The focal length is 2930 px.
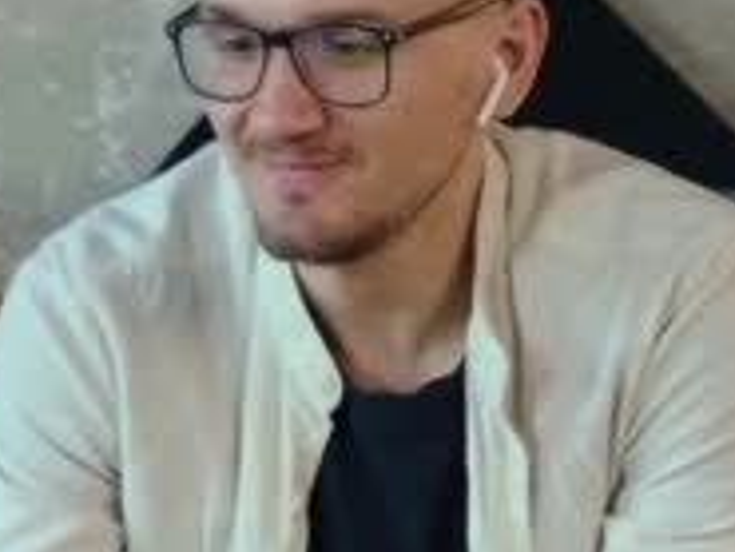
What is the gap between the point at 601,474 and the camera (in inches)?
68.6

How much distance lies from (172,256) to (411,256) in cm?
15

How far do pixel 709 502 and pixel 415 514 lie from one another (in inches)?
7.0

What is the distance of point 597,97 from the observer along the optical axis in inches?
117

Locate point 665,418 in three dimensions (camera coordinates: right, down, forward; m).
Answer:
(0.18, 0.09, 1.75)

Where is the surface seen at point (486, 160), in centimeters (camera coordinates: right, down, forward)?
(8, -7, 185)

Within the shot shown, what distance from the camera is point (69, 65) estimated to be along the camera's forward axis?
123 inches

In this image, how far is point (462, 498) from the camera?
5.80ft

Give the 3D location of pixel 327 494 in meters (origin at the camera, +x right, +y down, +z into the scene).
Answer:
(-0.02, 0.13, 1.75)

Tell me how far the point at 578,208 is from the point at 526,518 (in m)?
0.22

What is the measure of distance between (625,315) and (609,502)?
113 millimetres

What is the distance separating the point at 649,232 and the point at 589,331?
8 centimetres

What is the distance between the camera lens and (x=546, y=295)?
178 centimetres

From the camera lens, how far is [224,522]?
173cm

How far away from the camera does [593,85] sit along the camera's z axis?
299cm

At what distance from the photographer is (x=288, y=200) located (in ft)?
5.41

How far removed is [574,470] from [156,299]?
0.27 metres

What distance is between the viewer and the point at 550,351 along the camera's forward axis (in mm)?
1763
